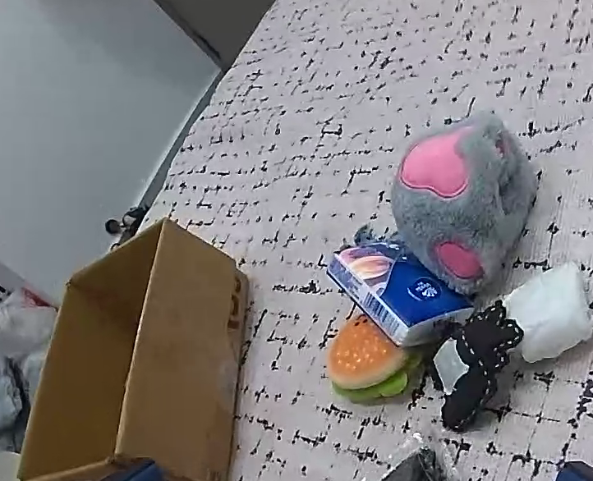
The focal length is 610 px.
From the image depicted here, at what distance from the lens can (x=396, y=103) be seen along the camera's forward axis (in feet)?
1.718

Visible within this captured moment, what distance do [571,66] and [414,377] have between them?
0.253m

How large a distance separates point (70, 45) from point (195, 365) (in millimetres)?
1451

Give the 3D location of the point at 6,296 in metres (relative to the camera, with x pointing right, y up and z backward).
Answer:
(-0.826, -0.137, -1.609)

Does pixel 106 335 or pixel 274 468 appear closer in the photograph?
pixel 274 468

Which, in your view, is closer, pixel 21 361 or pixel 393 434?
pixel 393 434

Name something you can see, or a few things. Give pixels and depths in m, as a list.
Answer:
- burger toy (365, 363): 0.339 m
- grey plush paw (464, 203): 0.316 m
- white pouch (550, 313): 0.278 m
- blue tissue pack (398, 293): 0.330 m

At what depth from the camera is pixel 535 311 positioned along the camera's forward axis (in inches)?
11.17

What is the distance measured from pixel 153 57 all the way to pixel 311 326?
155.1cm

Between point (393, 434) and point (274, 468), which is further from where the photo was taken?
point (274, 468)

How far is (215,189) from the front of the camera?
0.653 meters

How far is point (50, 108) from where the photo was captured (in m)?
1.561

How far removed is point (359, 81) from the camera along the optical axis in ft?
1.962

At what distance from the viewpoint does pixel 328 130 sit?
0.567 m

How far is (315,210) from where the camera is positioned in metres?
0.512

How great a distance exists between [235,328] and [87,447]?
173 millimetres

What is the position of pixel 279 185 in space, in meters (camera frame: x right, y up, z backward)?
(-0.016, 0.052, -0.572)

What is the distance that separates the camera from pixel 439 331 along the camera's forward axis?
329mm
